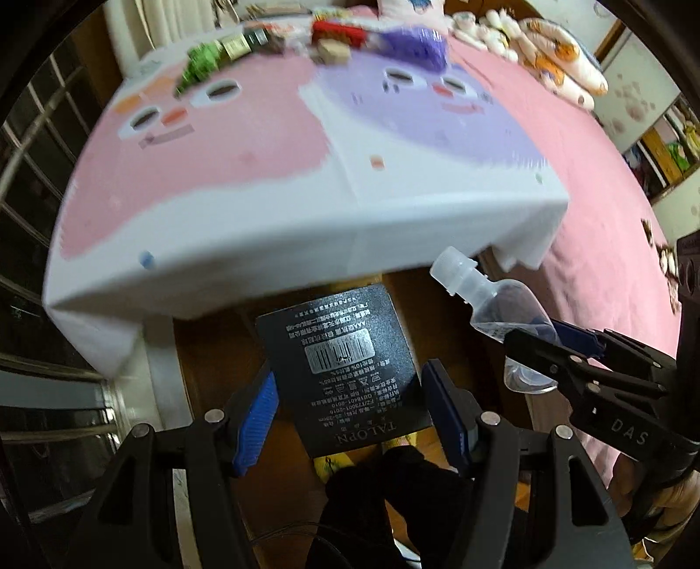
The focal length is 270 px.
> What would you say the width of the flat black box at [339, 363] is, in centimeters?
Approximately 5.7 cm
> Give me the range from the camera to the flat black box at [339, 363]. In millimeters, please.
Approximately 105 mm
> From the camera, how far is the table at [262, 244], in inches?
Approximately 7.8 in
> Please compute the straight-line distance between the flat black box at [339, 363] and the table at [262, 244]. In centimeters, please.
Approximately 13.0 cm
